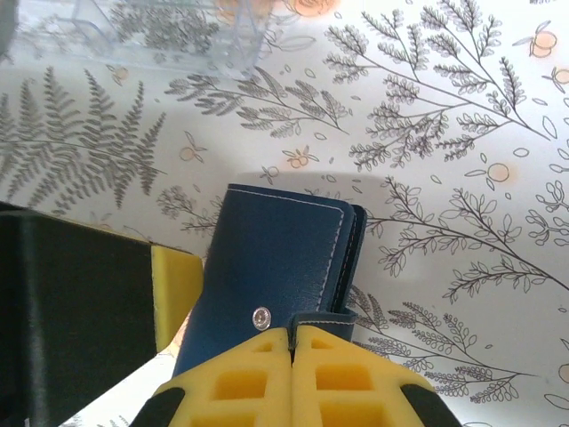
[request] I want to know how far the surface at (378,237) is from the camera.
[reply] 16.7 centimeters
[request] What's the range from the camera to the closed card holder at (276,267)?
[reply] 13.8 centimeters
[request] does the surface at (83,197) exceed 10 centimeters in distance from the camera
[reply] Yes
